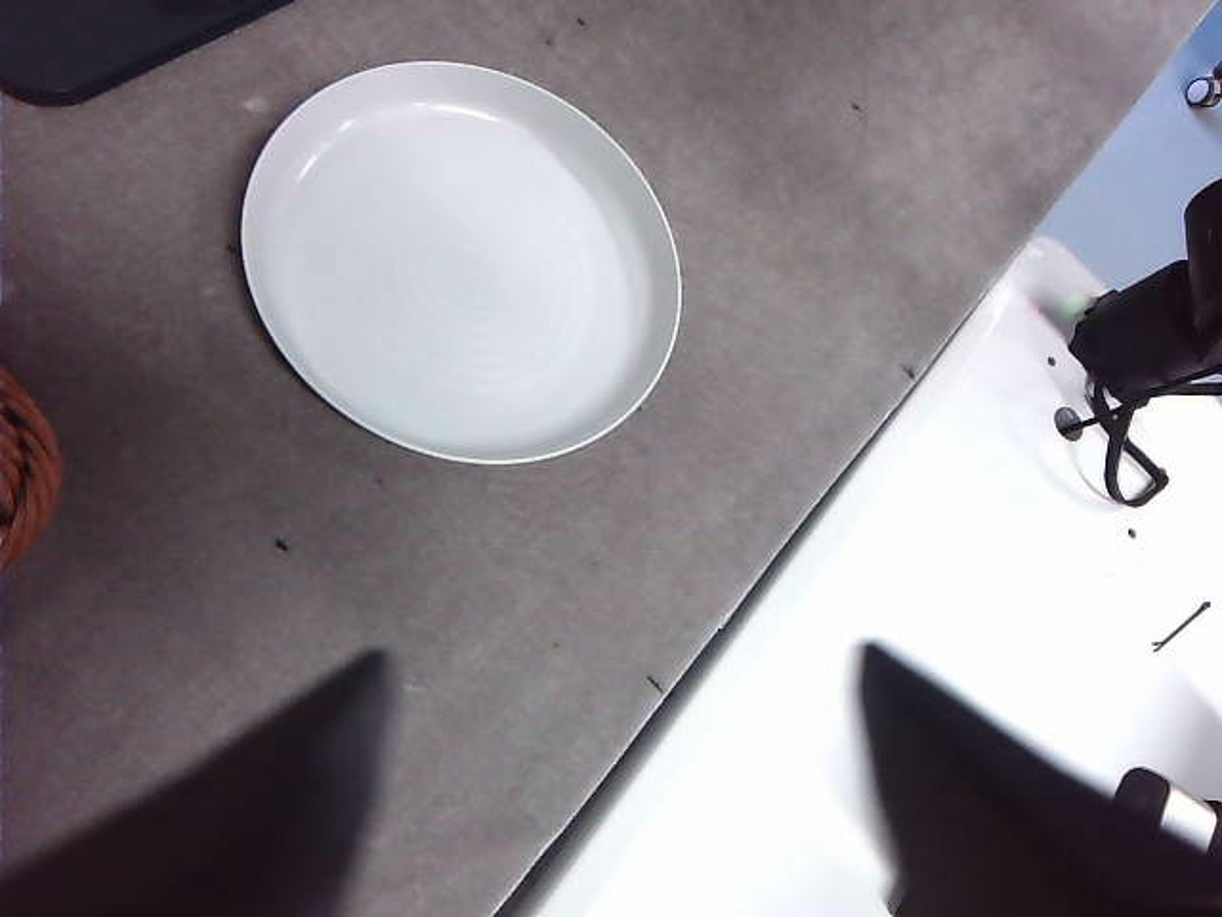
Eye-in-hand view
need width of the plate Around 19 centimetres.
